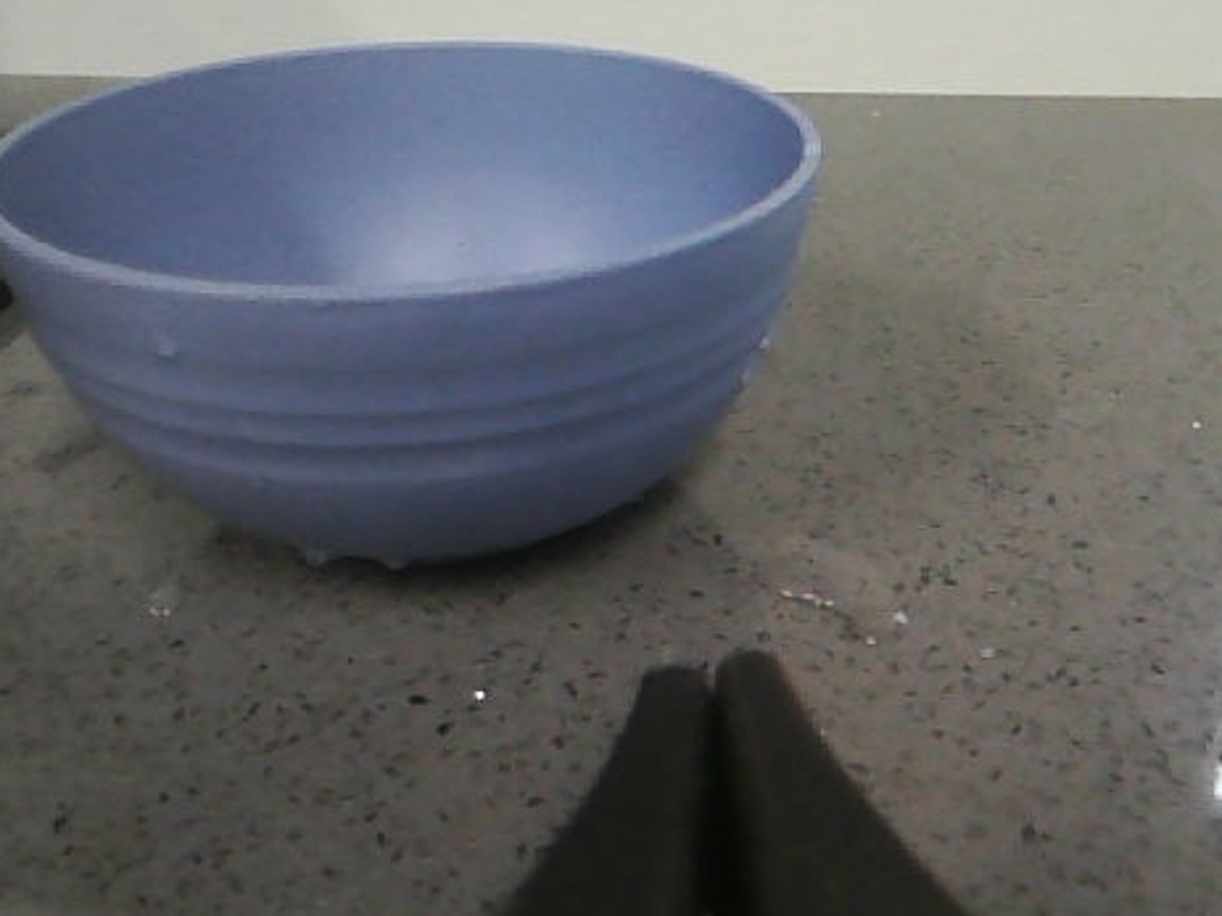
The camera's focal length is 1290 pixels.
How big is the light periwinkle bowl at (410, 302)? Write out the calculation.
Real size ~ 12.2 cm
Edge pixels: (36, 334), (791, 271)
Size in pixels = sqrt((791 - 36)**2 + (334 - 271)**2) = 758 px
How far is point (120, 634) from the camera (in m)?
0.229
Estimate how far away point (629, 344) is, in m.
0.201
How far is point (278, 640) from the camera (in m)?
0.229
